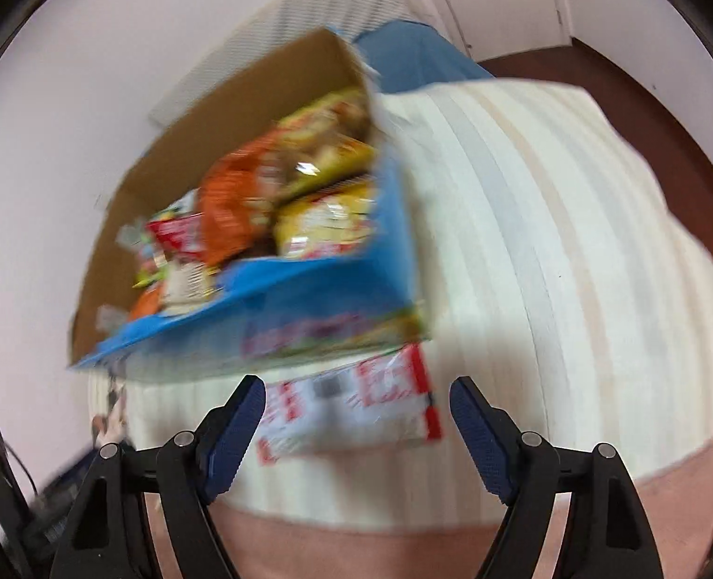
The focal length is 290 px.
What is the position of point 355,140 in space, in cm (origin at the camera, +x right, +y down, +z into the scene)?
(-0.1, -10.8, 18.6)

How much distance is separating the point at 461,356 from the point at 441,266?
6.2 cm

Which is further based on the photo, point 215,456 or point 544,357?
point 544,357

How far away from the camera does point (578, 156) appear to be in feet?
0.566

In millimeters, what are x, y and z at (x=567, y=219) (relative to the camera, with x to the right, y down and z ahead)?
(152, -52, 161)

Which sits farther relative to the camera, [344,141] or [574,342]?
[344,141]

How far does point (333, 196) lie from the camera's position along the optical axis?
179 mm

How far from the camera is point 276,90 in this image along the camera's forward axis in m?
0.234

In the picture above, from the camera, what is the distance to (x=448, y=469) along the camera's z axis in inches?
5.67

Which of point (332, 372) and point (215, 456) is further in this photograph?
point (332, 372)

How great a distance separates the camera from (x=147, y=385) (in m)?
0.278

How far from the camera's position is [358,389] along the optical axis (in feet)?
0.592

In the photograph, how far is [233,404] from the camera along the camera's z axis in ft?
0.281

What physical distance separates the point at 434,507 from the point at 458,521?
0.065 feet

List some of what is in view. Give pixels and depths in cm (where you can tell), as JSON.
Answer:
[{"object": "blanket", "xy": [546, 266], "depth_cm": 15.8}, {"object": "red-and-white packet", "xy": [354, 411], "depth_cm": 17.8}, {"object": "blue cloth", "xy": [420, 55]}]

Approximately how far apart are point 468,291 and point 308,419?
143 mm

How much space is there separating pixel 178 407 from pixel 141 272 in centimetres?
17.5

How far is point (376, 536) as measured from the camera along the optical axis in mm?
145
